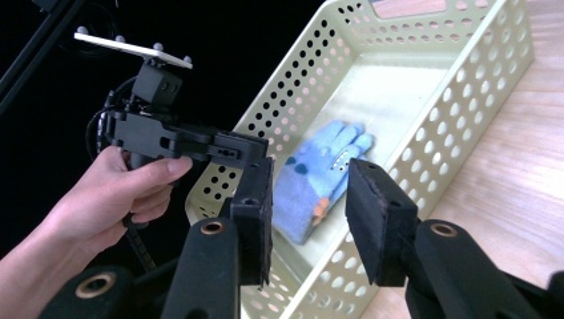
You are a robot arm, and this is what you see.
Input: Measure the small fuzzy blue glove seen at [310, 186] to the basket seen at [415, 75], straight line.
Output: 15.8 cm
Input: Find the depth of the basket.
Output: 29.5 cm
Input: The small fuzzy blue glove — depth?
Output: 28.2 cm
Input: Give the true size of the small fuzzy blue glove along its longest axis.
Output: 13.5 cm
